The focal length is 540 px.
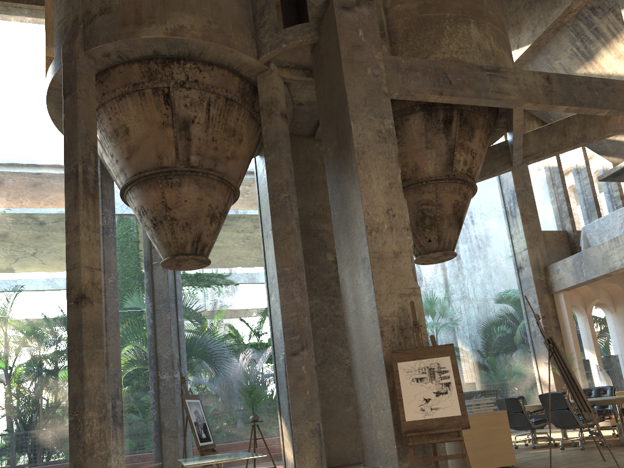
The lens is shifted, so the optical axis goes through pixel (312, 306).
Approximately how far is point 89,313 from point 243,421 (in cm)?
3638

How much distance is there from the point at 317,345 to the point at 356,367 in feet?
9.73

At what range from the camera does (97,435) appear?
258 inches

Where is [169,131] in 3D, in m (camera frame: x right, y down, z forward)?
(-2.17, -2.66, 8.15)

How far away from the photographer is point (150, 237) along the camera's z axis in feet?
29.1

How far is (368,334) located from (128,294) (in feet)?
134

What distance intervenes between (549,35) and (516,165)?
420cm

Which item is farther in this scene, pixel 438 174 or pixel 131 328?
pixel 131 328

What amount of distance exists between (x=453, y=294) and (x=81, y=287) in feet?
165

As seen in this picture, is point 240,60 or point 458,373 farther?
point 240,60

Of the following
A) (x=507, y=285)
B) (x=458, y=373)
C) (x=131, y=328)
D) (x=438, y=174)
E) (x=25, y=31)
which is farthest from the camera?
(x=507, y=285)

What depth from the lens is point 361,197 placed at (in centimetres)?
670

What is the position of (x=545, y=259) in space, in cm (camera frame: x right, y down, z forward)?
(604, -122, 1388)

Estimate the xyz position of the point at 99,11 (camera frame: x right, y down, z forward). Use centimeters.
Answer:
(-303, -421, 765)

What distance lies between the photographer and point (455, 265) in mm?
55780

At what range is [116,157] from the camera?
851 centimetres

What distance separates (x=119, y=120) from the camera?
820cm

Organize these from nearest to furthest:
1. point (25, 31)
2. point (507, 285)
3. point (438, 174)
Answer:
point (438, 174) → point (25, 31) → point (507, 285)

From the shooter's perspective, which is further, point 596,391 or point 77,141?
point 596,391

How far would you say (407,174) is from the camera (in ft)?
32.1

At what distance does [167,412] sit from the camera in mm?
10755

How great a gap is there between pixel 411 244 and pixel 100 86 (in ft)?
17.5

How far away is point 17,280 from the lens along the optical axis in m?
41.3
